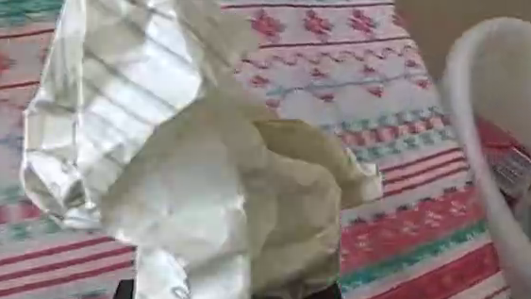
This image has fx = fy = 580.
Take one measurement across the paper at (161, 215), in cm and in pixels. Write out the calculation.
True span ≈ 6.0 cm
Endpoints: (23, 152), (320, 288)
Span in the image = √((320 − 23)² + (288 − 152)²) = 327 px
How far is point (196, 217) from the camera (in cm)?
8.9
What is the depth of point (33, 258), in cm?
17.5
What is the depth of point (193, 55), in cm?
8.7
